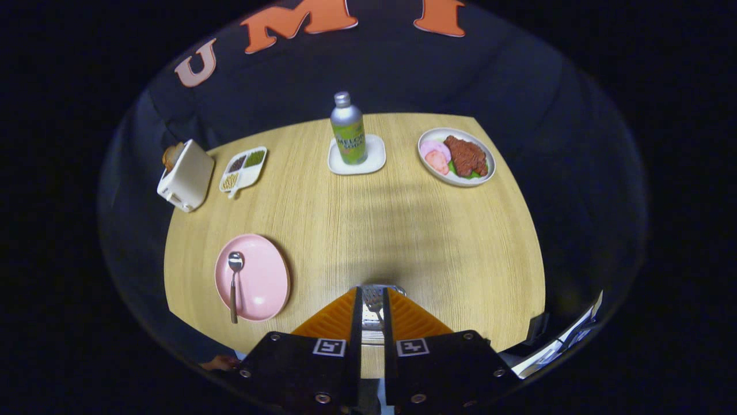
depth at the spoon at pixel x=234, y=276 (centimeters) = 30.4
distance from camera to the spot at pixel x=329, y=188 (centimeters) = 40.9
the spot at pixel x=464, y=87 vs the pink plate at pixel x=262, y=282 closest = pink plate at pixel x=262, y=282
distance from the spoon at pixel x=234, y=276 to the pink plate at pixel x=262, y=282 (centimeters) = 7.8
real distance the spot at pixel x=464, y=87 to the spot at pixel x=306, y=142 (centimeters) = 56.9
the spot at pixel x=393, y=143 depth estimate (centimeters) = 46.9
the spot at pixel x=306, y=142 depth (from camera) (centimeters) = 49.6
